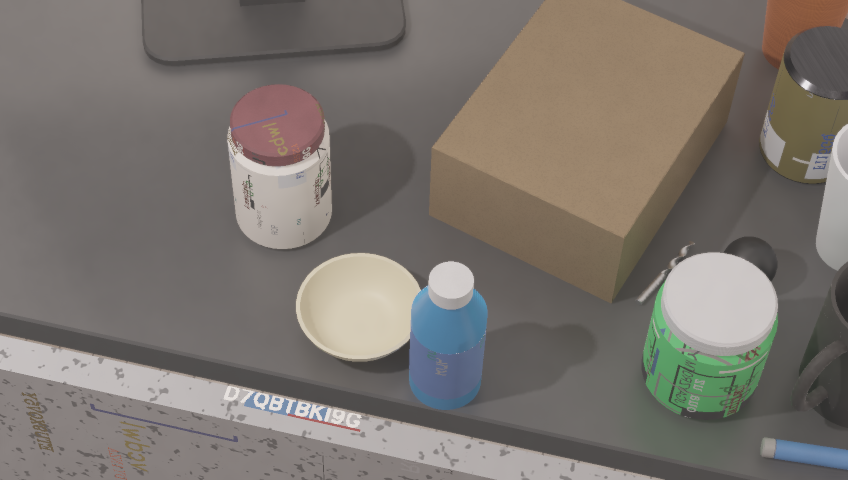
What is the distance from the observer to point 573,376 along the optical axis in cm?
122.2

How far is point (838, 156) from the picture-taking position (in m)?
1.238

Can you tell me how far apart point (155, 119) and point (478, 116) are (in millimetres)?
276

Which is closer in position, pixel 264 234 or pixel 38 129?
pixel 264 234

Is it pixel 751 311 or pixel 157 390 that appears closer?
pixel 157 390

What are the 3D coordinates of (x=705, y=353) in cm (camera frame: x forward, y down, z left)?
(113.7, 7.7, -19.0)

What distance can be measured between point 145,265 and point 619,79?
0.386 metres

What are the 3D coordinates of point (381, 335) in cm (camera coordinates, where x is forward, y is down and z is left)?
(123.4, 7.0, 3.1)

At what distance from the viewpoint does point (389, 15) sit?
1.415m

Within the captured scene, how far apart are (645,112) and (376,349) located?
269 millimetres

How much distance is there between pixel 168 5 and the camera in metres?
1.416

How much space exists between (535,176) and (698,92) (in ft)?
0.498

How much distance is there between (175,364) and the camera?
1.240m

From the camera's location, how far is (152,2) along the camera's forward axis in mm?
1418

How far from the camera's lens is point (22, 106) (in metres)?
1.360

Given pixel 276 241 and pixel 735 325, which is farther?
pixel 276 241

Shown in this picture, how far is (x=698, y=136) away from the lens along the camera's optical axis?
4.195 feet
